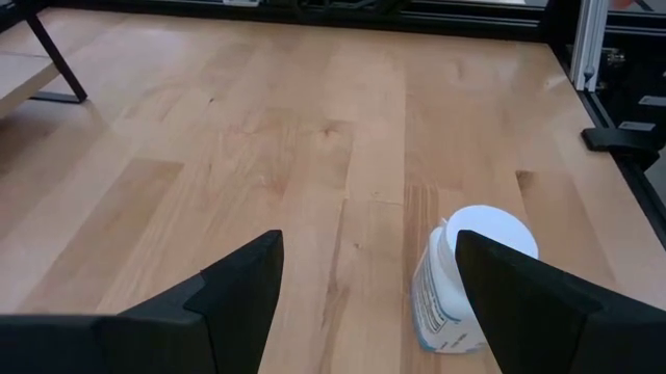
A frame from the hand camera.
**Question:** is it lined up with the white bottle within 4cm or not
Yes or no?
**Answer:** no

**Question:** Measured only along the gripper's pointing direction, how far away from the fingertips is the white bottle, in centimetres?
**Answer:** Close to 3.3cm.

